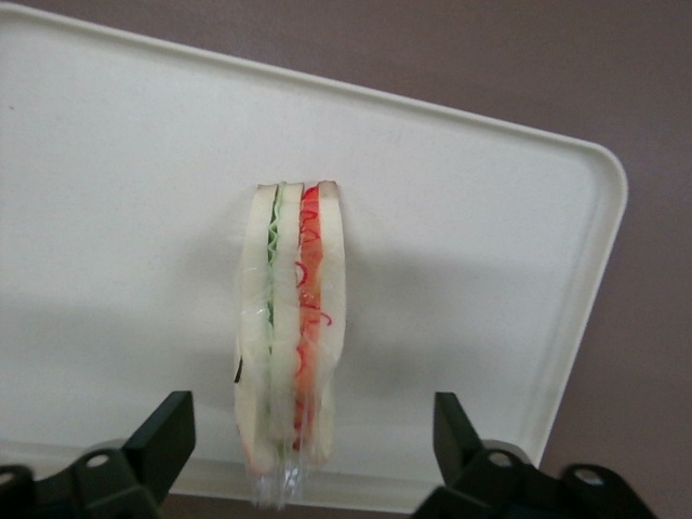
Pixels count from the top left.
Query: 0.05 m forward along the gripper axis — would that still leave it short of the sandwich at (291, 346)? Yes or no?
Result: no
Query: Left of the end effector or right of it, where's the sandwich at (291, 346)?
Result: left
